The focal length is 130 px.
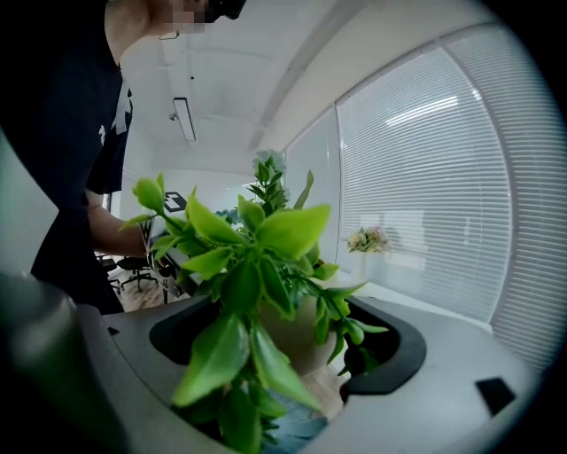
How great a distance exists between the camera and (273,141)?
238.6 cm

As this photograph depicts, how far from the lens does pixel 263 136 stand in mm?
3036

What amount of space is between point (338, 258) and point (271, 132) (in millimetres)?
2788

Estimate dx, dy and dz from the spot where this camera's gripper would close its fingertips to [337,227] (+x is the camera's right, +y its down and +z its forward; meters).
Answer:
(0.448, -0.047, 0.923)

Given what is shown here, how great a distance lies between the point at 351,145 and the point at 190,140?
2981 millimetres

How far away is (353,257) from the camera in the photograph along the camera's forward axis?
0.705m

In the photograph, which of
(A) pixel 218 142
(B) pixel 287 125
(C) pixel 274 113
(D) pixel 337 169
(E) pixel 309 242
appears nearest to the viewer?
(E) pixel 309 242

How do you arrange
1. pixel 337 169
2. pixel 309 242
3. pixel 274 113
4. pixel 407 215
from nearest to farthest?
pixel 309 242 < pixel 407 215 < pixel 337 169 < pixel 274 113

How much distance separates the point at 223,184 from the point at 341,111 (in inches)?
122.11

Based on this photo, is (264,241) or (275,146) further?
(275,146)

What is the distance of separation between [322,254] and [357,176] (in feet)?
2.289

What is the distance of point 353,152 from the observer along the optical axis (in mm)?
866

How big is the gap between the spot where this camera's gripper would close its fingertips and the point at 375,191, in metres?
0.906

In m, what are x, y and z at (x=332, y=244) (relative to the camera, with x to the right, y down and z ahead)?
(0.419, 0.146, 1.065)

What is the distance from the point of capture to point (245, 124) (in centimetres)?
247.8

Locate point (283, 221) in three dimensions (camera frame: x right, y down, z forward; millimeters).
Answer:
(1, -3, 86)

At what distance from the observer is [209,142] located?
2.877 meters

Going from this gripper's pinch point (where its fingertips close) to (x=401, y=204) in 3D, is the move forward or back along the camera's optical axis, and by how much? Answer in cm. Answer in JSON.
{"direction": "forward", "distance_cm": 48.0}

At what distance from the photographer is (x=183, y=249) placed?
89 millimetres

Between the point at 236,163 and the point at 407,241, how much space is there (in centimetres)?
382.4

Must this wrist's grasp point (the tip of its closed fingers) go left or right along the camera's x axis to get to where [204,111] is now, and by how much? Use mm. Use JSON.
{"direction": "left", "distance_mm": 1456}

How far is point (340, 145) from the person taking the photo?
0.968 m

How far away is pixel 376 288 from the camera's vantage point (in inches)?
24.14

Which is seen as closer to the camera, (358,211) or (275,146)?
(358,211)

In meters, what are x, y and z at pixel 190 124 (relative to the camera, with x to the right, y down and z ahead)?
(-1.568, -1.744, 1.695)

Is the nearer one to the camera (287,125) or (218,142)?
(287,125)

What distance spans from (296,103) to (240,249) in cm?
238.9
